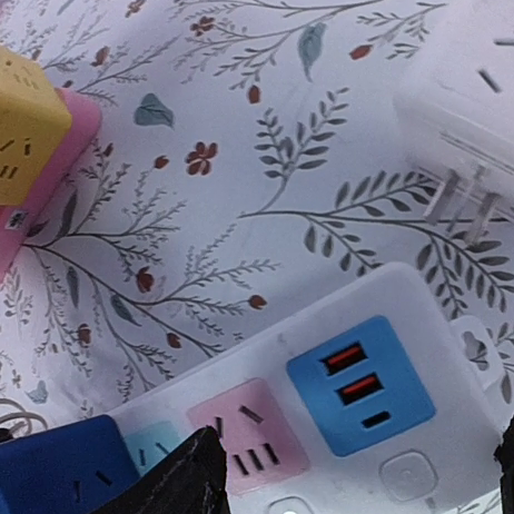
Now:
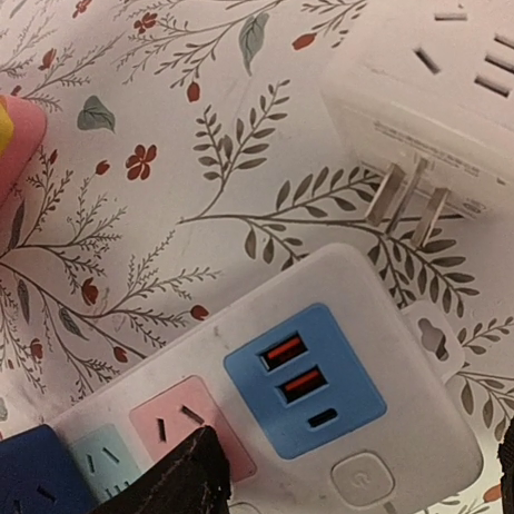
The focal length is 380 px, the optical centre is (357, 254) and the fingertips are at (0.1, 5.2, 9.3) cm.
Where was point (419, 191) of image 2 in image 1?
[470, 196]
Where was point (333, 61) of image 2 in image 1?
[405, 76]
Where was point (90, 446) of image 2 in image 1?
[143, 441]
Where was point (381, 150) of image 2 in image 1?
[441, 157]
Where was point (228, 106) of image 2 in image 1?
[289, 109]
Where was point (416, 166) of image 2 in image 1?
[474, 172]
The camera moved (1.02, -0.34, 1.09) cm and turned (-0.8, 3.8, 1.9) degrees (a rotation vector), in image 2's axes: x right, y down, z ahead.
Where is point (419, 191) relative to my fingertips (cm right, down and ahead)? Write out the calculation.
Same point in image 1: (470, 196)
Lens distortion: too large to triangulate
Depth by eye ≈ 11.8 cm
Right of the camera = (x − centre x) × depth ÷ focal length = (419 − 357) × 11.8 ÷ 380 = 1.9 cm
Down from the camera = (y − centre y) × depth ÷ focal length = (191 − 254) × 11.8 ÷ 380 = -2.0 cm
From the fingertips = (right, down, depth) − fingertips = (1.9, -2.0, 11.8) − (0.1, 5.2, 9.3) = (1.8, -7.2, 2.5) cm
Between the fingers? no
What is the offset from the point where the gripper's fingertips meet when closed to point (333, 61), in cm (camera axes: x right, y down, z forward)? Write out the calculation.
Same point in image 1: (405, 76)
Lens distortion: too large to triangulate
Depth by eye ≈ 7.4 cm
Right of the camera ≈ -0.5 cm
Down from the camera ≈ -4.1 cm
From the fingertips = (right, down, depth) − fingertips = (-0.5, -4.1, 7.4) − (0.1, 5.2, 9.3) = (-0.6, -9.3, -1.9) cm
Between the fingers? no
